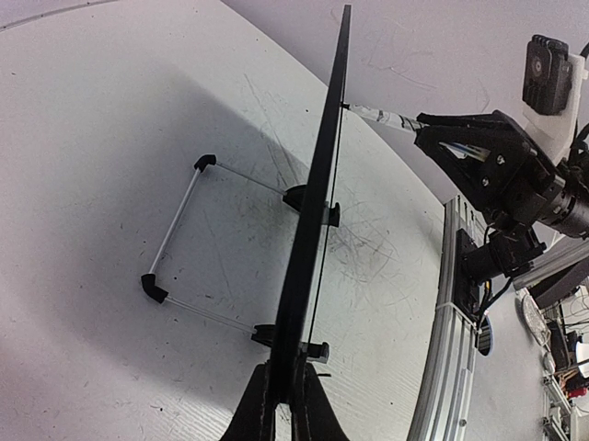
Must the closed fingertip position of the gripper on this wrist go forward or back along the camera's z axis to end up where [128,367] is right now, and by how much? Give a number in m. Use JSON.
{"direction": "forward", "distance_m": 0.094}

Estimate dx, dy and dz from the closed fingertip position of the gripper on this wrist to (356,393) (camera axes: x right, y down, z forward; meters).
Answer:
(0.071, 0.131, 0.185)

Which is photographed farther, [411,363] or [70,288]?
[411,363]

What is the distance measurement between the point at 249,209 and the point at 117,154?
0.15 metres

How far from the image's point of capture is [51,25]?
11.27 inches

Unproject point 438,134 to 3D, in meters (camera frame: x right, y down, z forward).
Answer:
(0.109, -0.057, 0.202)

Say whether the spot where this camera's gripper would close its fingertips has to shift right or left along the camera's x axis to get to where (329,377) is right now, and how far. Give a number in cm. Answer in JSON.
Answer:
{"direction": "right", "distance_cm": 4.1}

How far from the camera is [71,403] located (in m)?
0.15

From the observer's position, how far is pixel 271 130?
16.24 inches

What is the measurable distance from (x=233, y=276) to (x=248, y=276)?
1.6cm

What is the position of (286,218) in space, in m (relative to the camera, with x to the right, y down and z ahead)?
(0.000, 0.004, 0.346)

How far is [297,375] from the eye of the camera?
79 mm

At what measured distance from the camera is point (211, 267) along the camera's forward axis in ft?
0.88

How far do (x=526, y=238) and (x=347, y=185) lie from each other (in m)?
0.30

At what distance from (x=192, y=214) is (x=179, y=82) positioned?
0.637ft

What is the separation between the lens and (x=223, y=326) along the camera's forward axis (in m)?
0.25

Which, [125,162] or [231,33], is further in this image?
[231,33]

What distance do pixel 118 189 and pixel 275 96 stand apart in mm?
298

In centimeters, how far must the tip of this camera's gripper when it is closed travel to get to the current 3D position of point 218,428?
16.1

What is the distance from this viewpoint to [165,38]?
392 mm

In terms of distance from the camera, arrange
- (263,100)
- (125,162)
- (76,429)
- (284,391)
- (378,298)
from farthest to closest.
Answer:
(263,100)
(378,298)
(125,162)
(76,429)
(284,391)

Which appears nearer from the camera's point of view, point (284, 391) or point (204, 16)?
point (284, 391)

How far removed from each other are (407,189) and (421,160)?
0.10 metres

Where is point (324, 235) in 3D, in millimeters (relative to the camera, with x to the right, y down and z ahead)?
(44, 25, 367)

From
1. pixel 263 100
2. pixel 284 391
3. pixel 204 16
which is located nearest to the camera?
pixel 284 391

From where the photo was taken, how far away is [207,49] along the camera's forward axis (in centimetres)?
43.2

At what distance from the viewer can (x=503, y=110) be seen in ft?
1.57
